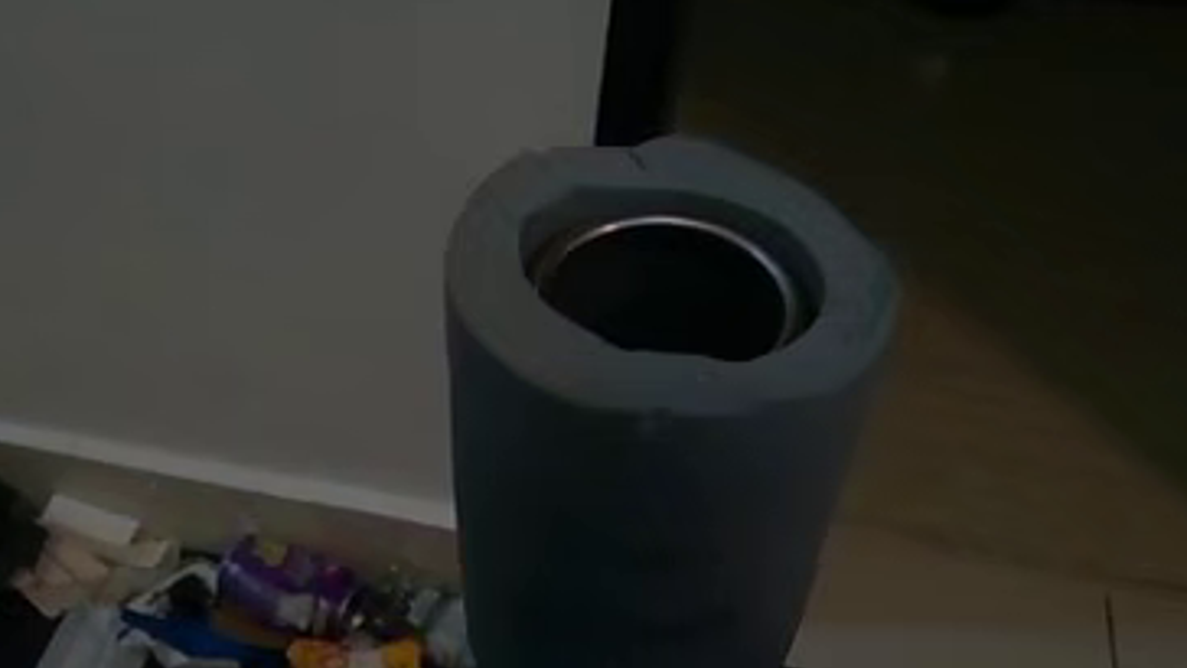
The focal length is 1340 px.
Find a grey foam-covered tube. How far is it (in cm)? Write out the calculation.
Location: (644, 496)
Edges: (454, 443), (852, 443)
Apparent size = 852 - 454 = 398 px
Real size ≈ 2.4 cm
Distance from the camera = focal length × real size / apparent size = 1340 × 2.4 / 398 = 8.1 cm
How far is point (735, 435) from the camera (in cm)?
7.2
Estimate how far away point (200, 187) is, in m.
0.508
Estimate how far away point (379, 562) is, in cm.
64.4
